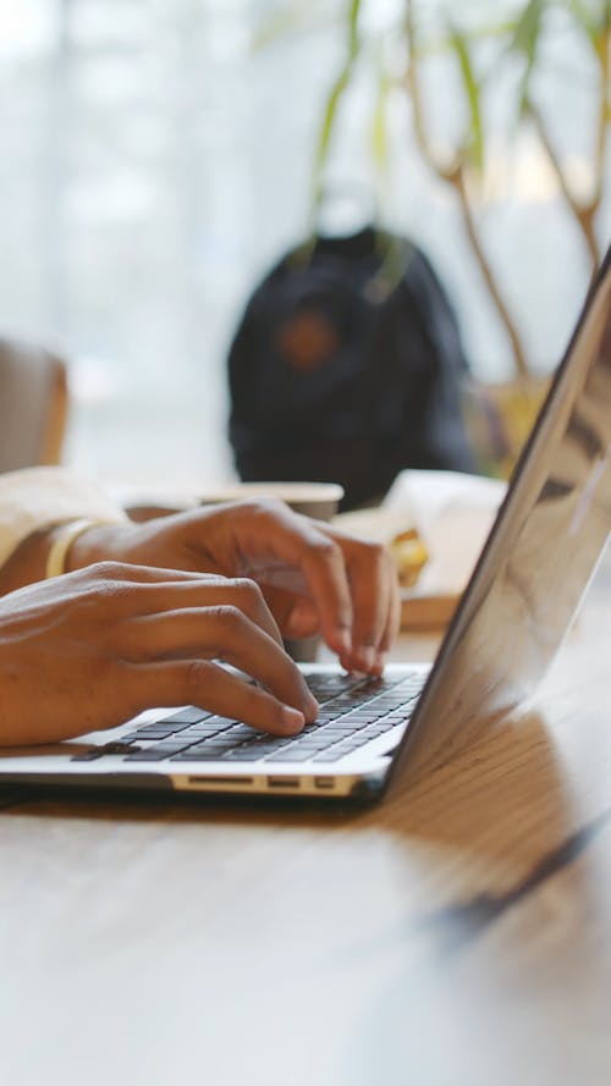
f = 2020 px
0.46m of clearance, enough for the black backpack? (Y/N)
Y
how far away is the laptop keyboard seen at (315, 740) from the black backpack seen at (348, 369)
1.6m
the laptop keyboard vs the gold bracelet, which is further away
the gold bracelet
